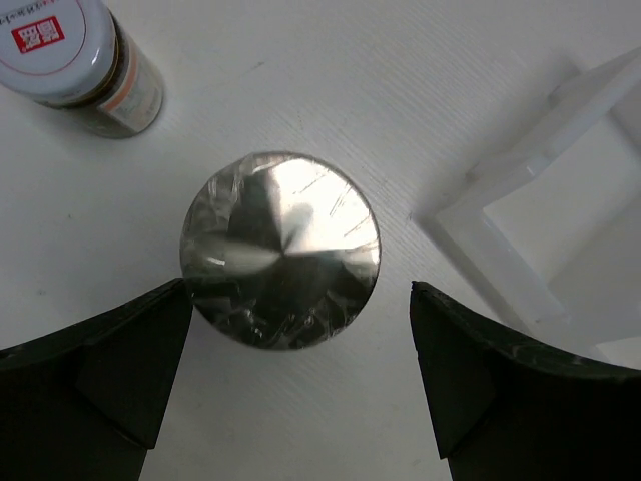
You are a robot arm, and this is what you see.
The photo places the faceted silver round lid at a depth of 4.8 inches.
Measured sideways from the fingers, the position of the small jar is 4.0 inches to the left.
